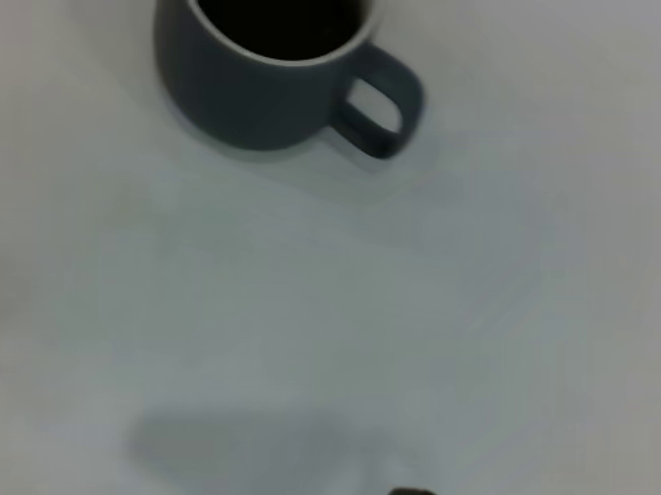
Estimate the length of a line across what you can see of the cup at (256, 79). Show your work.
True size ≈ 12.3 cm
Endpoints: (162, 79), (418, 79)
Apparent size = 418 − 162 = 256 px
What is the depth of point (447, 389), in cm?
40.7
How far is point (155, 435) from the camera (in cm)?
37.2
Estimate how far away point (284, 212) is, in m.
0.404
